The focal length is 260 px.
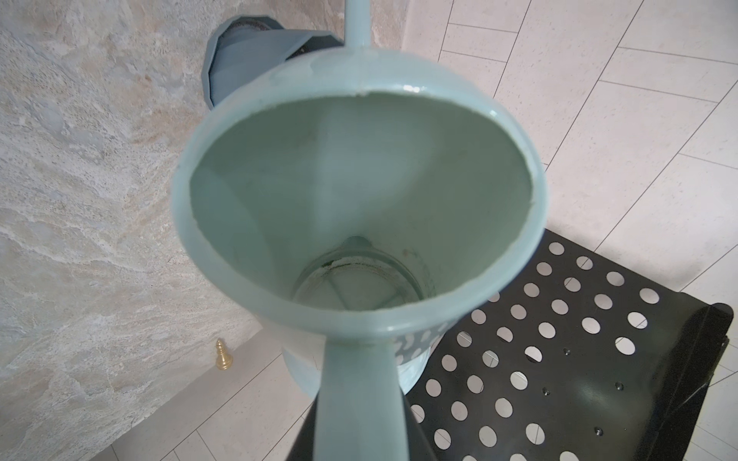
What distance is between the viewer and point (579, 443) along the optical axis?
0.33 m

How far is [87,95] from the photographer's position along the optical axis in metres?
0.22

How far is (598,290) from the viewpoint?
1.323 ft

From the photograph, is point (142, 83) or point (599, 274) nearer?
point (142, 83)

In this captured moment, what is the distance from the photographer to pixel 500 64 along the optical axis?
1.430 feet

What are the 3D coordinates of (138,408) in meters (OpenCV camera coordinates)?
(-0.336, 0.233, 0.394)

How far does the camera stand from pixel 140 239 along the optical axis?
295mm

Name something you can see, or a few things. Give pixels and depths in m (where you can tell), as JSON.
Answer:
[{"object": "blue-grey faceted pot", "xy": [247, 60], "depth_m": 0.227}, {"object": "pale blue watering can", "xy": [359, 179]}]

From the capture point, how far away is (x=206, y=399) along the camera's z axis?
0.49m

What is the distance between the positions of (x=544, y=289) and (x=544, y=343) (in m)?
0.08

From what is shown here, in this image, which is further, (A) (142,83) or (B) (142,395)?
(B) (142,395)

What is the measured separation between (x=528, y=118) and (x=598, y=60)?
100 mm

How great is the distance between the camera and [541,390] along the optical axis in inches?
14.35

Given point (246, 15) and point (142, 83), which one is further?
point (246, 15)

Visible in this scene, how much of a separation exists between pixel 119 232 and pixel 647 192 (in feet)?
2.31

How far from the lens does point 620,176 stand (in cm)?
39.9

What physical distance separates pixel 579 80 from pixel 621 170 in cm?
14.3

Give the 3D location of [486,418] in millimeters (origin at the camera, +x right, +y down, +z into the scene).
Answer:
(182, 228, 362)
